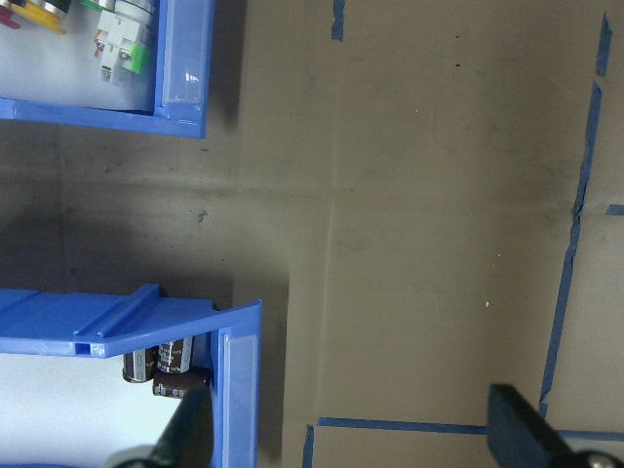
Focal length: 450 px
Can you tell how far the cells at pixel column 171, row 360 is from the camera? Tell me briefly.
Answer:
The cells at pixel column 171, row 360 appears at a camera distance of 39.6 cm.
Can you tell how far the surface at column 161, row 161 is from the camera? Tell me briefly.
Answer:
The surface at column 161, row 161 appears at a camera distance of 41.8 cm.
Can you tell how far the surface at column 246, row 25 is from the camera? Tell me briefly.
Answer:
The surface at column 246, row 25 appears at a camera distance of 39.5 cm.
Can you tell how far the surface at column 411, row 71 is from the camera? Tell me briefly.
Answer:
The surface at column 411, row 71 appears at a camera distance of 40.3 cm.
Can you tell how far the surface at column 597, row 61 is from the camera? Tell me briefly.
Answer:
The surface at column 597, row 61 appears at a camera distance of 40.2 cm.
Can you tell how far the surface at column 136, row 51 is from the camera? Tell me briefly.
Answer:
The surface at column 136, row 51 appears at a camera distance of 34.5 cm.
